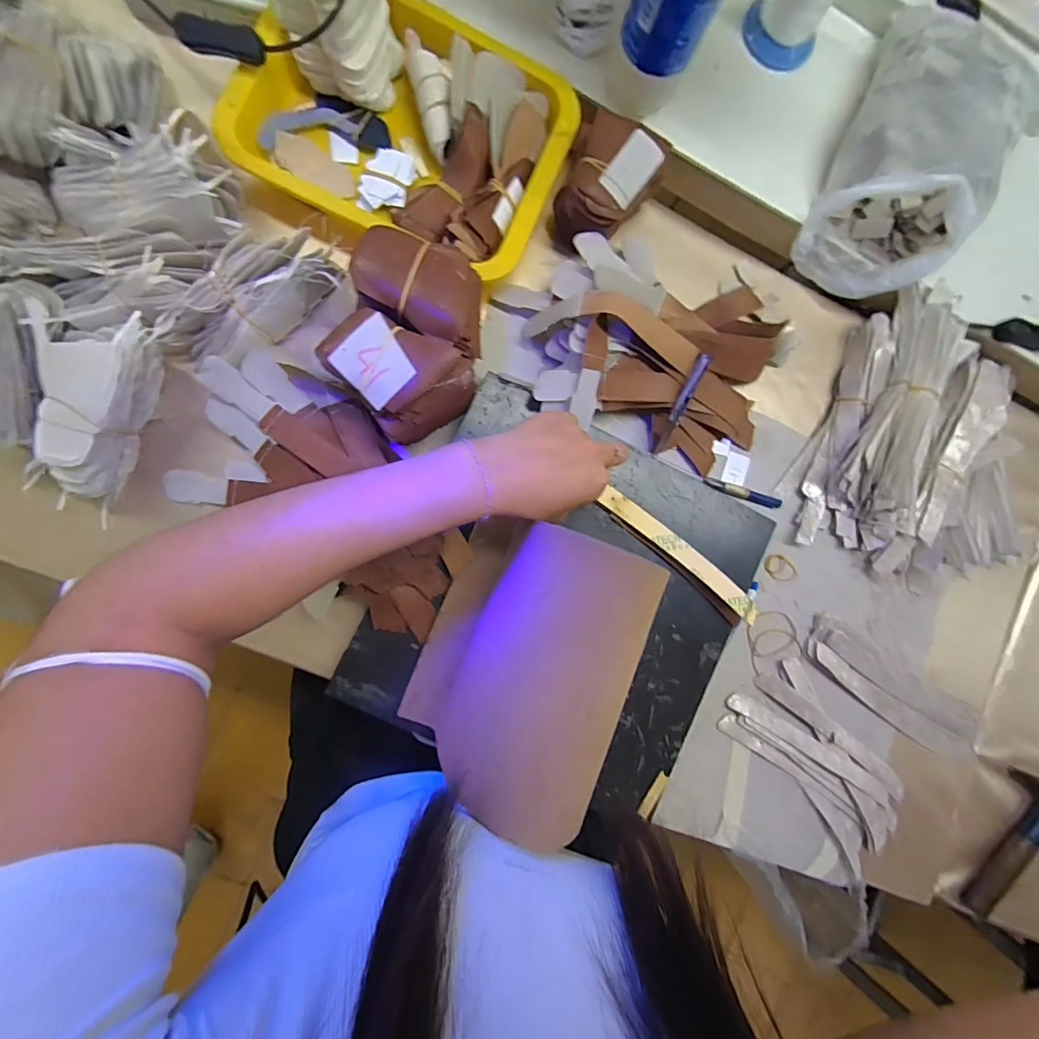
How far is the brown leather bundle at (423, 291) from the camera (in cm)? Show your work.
Edges: (352, 252), (480, 312)
Real size ~ 11.1 cm
Size in pixels = sqrt((480 - 352)**2 + (312 - 252)**2) = 141 px
Focal length ~ 470 px
Depth = focal length * real size / size in pixels = 470 * 11.1 / 141 = 37.0 cm
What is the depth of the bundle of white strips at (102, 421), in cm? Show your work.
Edges: (29, 300), (104, 514)
Real size ~ 17.3 cm
Size in pixels = sqrt((104 - 29)**2 + (514 - 300)**2) = 227 px
Depth = focal length * real size / size in pixels = 470 * 17.3 / 227 = 35.8 cm
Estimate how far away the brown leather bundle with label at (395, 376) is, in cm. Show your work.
Edges: (355, 310), (454, 420)
Real size ~ 11.5 cm
Size in pixels = sqrt((454 - 355)**2 + (420 - 310)**2) = 148 px
Depth = focal length * real size / size in pixels = 470 * 11.5 / 148 = 36.5 cm
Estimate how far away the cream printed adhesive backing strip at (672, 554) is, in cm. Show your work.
Edges: (603, 491), (754, 618)
Real size ~ 17.4 cm
Size in pixels = sqrt((754 - 603)**2 + (618 - 491)**2) = 197 px
Depth = focal length * real size / size in pixels = 470 * 17.4 / 197 = 41.5 cm
